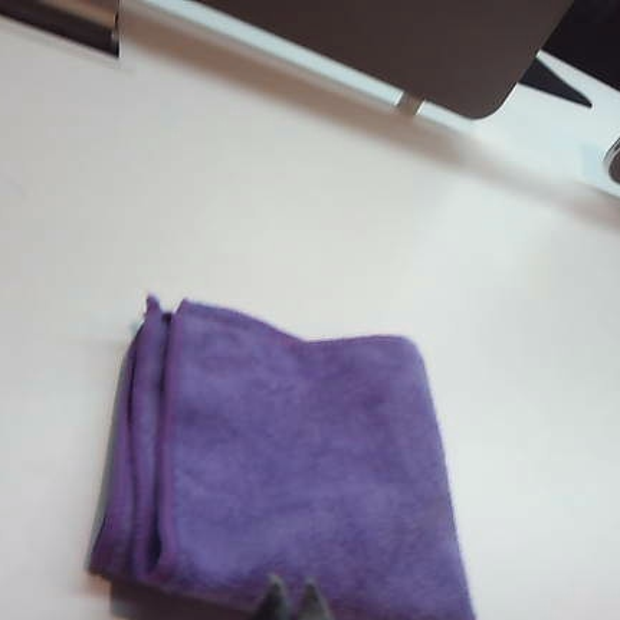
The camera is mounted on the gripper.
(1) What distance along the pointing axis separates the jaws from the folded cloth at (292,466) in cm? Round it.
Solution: 15 cm
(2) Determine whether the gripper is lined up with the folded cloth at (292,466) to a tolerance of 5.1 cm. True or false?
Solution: false
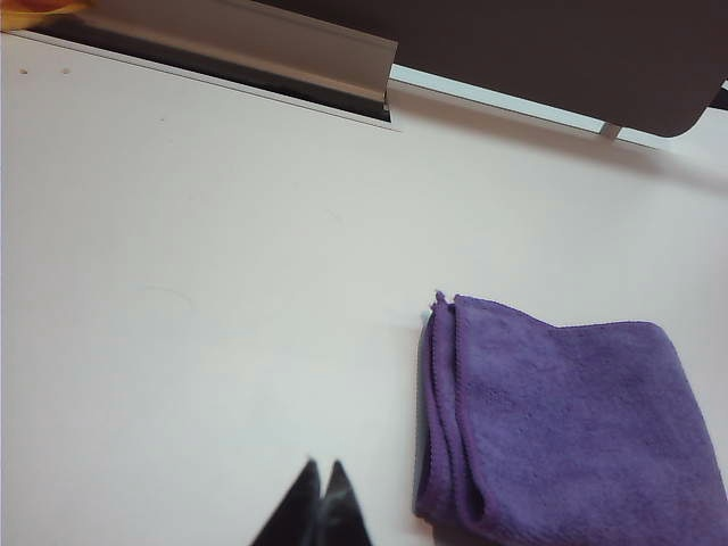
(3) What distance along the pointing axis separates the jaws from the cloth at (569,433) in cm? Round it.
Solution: 11 cm
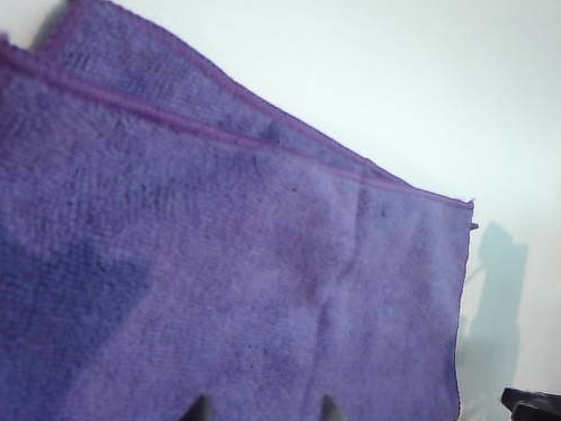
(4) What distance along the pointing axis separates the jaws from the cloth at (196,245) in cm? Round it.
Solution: 6 cm
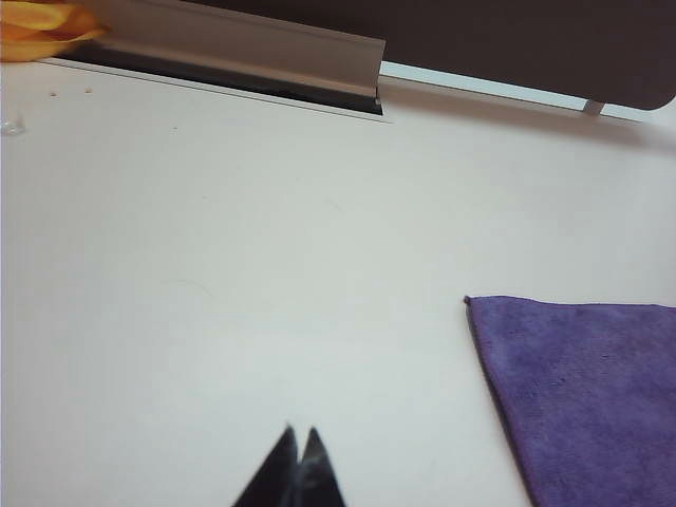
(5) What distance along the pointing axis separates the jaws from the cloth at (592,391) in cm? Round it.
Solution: 12 cm
